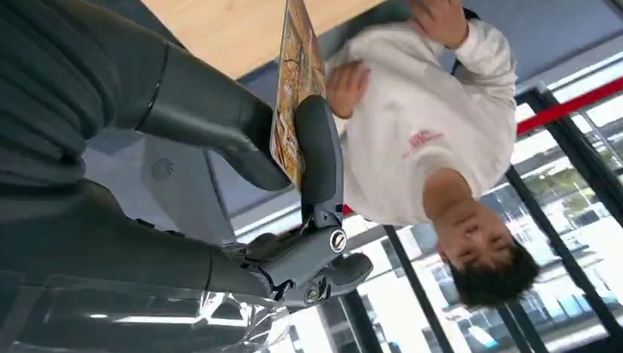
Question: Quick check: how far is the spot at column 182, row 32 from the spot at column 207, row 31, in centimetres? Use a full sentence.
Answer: The segment joining the spot at column 182, row 32 and the spot at column 207, row 31 has a length of 3.7 cm.

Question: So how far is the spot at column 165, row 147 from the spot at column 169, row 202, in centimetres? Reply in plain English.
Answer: Straight-line distance, the spot at column 165, row 147 to the spot at column 169, row 202: 25.2 cm.

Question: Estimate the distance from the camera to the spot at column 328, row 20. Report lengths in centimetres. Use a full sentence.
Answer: From the viewpoint of this photo, the spot at column 328, row 20 is 59.2 cm away.

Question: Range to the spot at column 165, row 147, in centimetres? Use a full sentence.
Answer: The range from the camera to the spot at column 165, row 147 is 132.2 cm.

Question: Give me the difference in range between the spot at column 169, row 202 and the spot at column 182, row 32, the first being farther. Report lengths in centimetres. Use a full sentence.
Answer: The front-to-back separation from the spot at column 182, row 32 back to the spot at column 169, row 202 is 70.4 cm.

